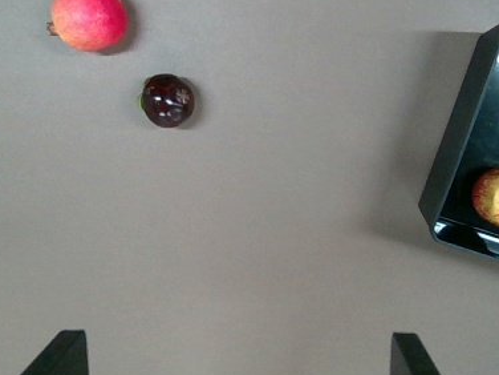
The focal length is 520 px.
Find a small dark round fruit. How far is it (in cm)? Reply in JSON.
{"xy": [167, 101], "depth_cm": 56.8}
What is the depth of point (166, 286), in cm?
65.5
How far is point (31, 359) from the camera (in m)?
0.68
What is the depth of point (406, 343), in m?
0.14
